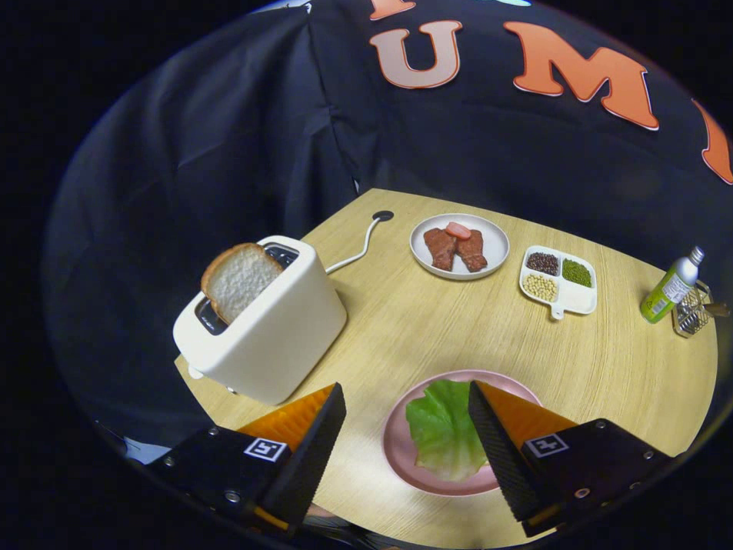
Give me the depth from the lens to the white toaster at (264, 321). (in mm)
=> 248 millimetres
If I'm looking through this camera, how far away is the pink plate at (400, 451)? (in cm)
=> 21.7 centimetres
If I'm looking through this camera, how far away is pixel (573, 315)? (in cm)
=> 31.0 centimetres
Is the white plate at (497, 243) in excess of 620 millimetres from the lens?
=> no
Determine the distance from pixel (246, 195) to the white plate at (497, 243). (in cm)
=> 84.5 centimetres
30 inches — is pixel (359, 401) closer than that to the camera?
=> yes
